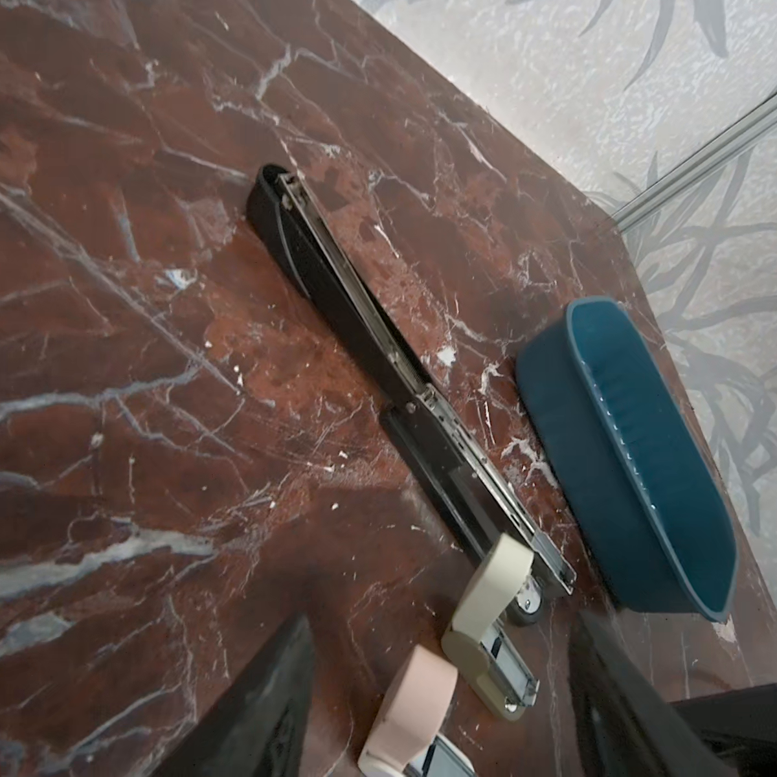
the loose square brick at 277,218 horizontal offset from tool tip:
Not in this picture.
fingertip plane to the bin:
21 centimeters.
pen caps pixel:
Not visible.
